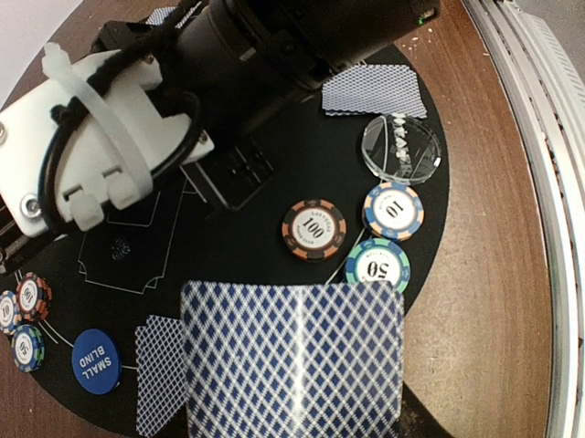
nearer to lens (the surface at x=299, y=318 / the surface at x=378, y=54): The surface at x=299, y=318.
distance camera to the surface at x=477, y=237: 194 mm.
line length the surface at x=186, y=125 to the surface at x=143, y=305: 144 mm.
